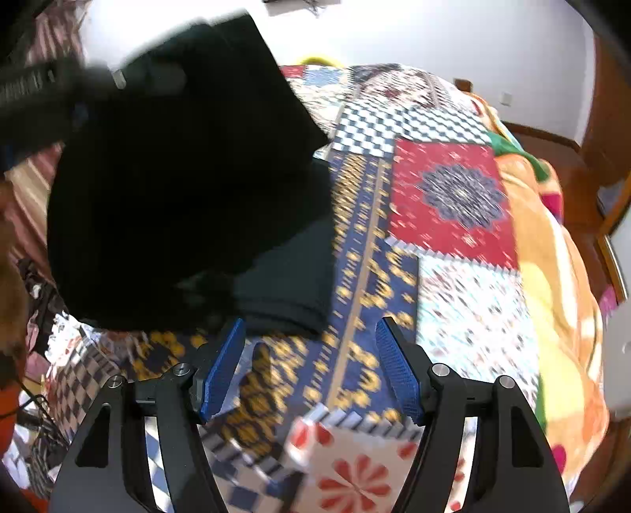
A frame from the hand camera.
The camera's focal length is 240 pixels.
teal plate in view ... No
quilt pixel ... (454, 205)
